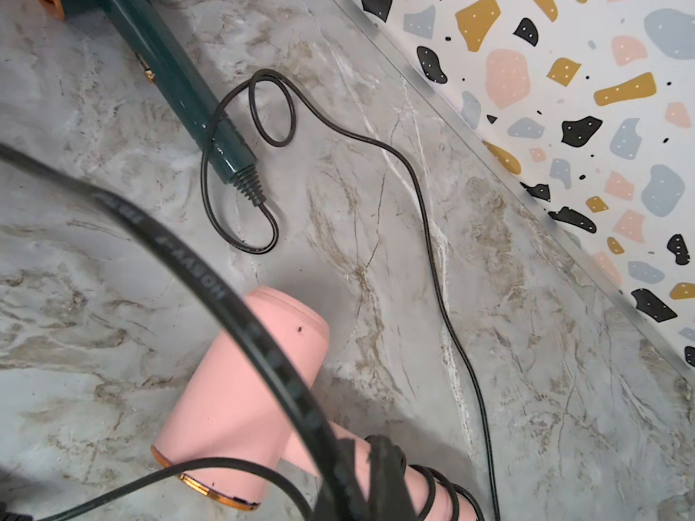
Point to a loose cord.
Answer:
(425,225)

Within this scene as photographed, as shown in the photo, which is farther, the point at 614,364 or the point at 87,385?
the point at 614,364

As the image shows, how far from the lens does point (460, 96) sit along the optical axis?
17.95 inches

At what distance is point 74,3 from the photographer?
11.30 inches

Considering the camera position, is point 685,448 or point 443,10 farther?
point 685,448

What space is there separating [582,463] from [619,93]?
13.61 inches

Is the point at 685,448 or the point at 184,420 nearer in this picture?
the point at 184,420

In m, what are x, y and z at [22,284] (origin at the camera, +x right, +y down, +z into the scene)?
(-0.216, 0.014, 0.275)

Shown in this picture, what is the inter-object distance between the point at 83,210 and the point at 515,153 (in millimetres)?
439

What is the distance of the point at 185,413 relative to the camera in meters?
0.245

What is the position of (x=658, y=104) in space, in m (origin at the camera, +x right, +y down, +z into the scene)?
(0.282, -0.133, 0.340)

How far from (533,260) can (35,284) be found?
0.453 metres

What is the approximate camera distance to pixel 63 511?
0.262 m

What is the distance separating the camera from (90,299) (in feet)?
0.942

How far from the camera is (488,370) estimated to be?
393mm

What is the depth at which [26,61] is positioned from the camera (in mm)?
299

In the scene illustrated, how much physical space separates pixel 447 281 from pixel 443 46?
24.4cm

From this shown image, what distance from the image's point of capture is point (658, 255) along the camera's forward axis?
1.461 feet
